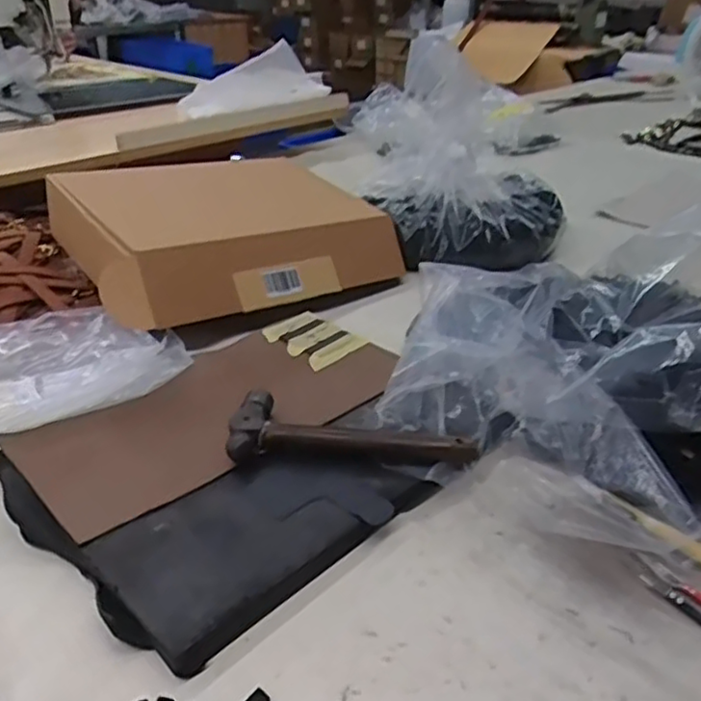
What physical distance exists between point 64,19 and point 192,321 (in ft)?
4.609

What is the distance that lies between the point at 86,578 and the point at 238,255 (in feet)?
1.364

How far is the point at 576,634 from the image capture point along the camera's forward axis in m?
0.417

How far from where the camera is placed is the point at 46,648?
0.401m

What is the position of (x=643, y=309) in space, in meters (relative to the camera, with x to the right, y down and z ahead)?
(0.298, -0.042, 0.681)

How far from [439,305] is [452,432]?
137mm

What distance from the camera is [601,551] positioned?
0.485 m

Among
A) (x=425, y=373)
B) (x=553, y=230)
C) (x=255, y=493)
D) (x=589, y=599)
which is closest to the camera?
(x=589, y=599)

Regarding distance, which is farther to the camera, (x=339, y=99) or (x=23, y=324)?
(x=339, y=99)

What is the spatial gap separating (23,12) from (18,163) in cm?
59.2

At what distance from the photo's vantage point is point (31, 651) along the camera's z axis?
0.399m

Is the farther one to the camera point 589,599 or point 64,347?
point 64,347

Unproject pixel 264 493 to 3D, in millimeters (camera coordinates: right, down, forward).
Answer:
(-65, 108, 506)

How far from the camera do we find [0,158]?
50.58 inches

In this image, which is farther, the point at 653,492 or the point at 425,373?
the point at 425,373

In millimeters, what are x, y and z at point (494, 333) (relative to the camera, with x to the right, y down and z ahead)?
(132, -15, 616)

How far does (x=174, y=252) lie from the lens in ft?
2.356

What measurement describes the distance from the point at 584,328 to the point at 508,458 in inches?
5.07

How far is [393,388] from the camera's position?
0.594m

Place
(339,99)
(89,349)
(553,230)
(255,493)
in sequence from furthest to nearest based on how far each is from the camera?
(339,99)
(553,230)
(89,349)
(255,493)

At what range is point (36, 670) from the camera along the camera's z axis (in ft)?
1.273

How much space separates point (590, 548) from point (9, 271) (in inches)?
27.61

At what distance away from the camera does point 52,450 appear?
544 millimetres
